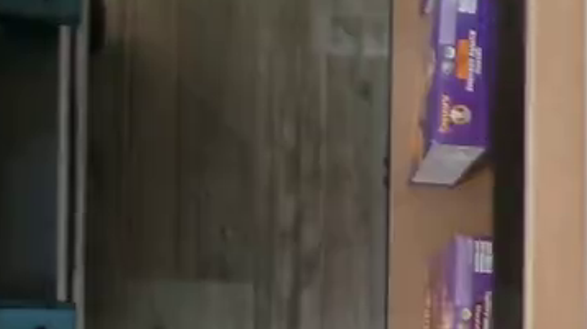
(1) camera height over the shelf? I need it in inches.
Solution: 13.0
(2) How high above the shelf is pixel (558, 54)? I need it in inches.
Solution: 0.0
